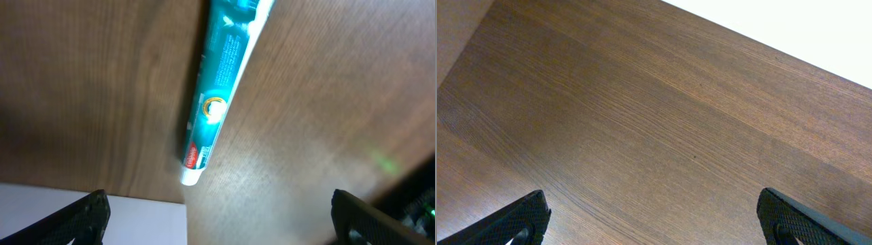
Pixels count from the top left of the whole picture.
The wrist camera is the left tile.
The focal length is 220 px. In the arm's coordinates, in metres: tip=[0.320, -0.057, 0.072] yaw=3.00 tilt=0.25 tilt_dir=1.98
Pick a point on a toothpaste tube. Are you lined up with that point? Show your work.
Toothpaste tube: pixel (219, 95)
Where the gripper would land: (203, 117)
Gap right in the picture ≈ 0.011 m
Gap up in the picture ≈ 0.015 m
Picture right, in the arm's axes = (cos(yaw), sin(yaw)) = (cos(3.00), sin(3.00)) = (-0.990, 0.141)
Picture up, in the arm's axes = (-sin(yaw), cos(yaw)) = (-0.141, -0.990)
Move = gap right × picture right + gap up × picture up = 0.011 × (-0.990, 0.141) + 0.015 × (-0.141, -0.990) = (-0.013, -0.013) m
New position = tip + move = (0.320, -0.057) + (-0.013, -0.013) = (0.307, -0.070) m
Length of the move = √((-0.013)² + (-0.013)²) = 0.018 m
Lined up (within 0.02 m)? 0.018 < 0.02, so yes
